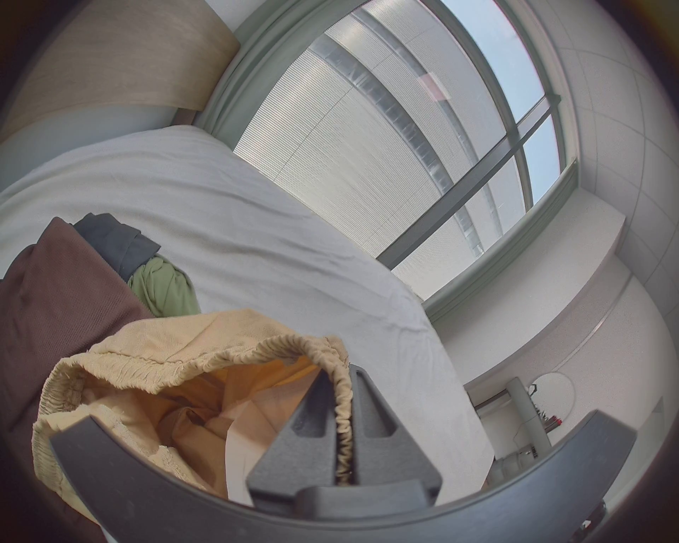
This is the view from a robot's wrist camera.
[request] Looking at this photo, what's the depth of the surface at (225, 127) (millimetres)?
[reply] 679 millimetres
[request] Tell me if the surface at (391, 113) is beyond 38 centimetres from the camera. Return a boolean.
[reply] True
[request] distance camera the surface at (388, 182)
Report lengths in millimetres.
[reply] 1162 millimetres
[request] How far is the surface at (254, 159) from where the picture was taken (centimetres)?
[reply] 91.3 centimetres
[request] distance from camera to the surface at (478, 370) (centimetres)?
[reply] 141.5 centimetres
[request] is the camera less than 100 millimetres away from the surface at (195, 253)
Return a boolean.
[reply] False
